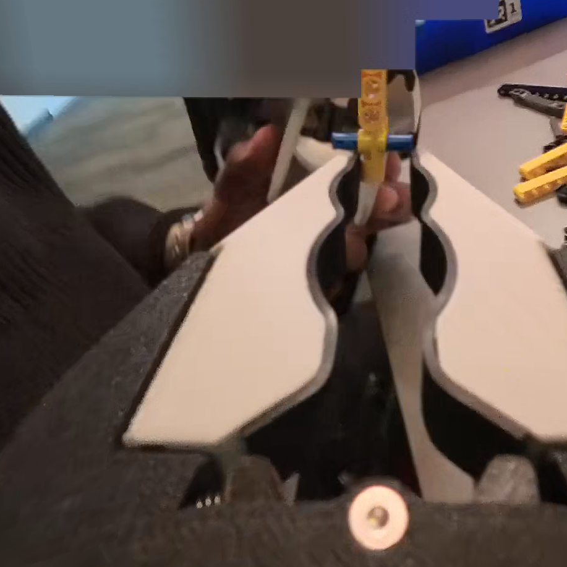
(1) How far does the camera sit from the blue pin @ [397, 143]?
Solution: about 13.2 cm
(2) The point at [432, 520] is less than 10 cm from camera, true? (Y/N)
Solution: Y
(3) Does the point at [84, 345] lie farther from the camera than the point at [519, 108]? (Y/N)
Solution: N
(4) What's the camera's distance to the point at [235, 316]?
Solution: about 8.7 cm
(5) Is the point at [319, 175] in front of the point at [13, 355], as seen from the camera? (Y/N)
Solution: Y
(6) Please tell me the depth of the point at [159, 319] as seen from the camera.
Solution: about 8.8 cm
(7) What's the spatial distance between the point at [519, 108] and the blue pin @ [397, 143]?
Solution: about 26.9 cm
